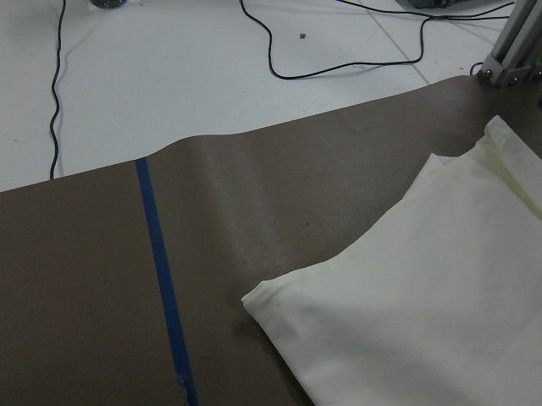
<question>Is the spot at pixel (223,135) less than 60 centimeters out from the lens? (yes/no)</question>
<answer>yes</answer>
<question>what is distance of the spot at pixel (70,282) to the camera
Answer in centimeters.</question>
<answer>It's roughly 29.9 centimeters from the lens.</answer>
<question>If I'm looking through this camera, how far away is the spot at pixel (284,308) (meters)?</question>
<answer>Around 0.285 meters.</answer>
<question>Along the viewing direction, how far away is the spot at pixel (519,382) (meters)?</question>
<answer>That's 0.259 meters.</answer>
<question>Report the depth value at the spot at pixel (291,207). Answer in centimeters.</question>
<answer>The camera is 33.6 centimeters from the spot at pixel (291,207).</answer>
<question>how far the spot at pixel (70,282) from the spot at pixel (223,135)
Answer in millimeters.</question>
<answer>Just about 184 millimeters.</answer>
